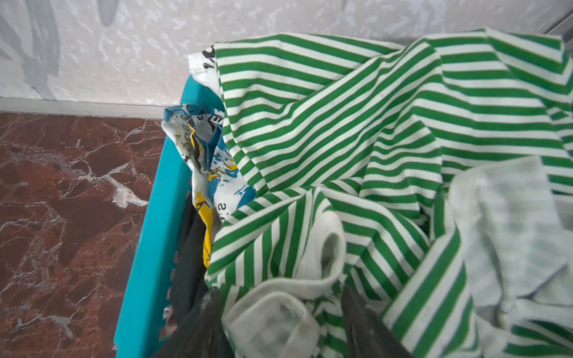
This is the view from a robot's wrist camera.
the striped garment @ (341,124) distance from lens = 13.9 centimeters
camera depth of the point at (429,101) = 12.4 centimeters
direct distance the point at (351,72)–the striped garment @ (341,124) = 3.4 centimeters
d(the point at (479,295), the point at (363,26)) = 23.6 centimeters
